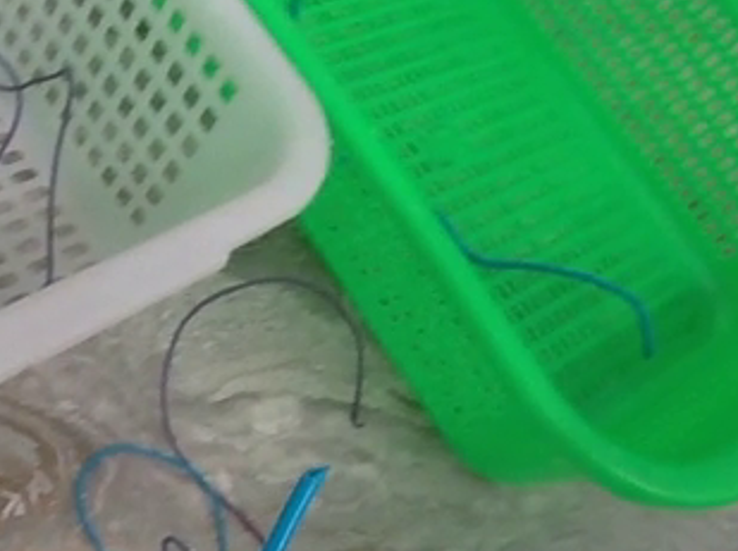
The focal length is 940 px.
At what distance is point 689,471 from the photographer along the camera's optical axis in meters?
0.32

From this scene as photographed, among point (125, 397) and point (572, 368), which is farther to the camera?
point (572, 368)

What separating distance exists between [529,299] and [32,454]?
239mm

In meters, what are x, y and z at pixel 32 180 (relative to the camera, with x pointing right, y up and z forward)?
(-0.133, 0.038, 0.362)

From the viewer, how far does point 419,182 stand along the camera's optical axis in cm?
45.7

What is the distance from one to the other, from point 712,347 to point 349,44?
0.758 ft

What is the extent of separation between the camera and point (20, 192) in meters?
0.36

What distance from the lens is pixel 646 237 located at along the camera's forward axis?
50.8 centimetres

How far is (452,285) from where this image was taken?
308mm

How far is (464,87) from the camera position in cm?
50.3

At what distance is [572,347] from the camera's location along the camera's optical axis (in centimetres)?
44.8

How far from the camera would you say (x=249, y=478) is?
34.8 centimetres

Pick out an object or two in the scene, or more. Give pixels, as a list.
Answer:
- white basket (235, 177)

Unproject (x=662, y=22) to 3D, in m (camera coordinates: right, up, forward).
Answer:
(0.142, 0.123, 0.501)

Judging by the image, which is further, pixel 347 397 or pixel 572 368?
pixel 572 368

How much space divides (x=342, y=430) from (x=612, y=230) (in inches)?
7.78

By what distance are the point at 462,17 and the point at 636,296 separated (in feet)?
0.60

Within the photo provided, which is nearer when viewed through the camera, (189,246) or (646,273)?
(189,246)
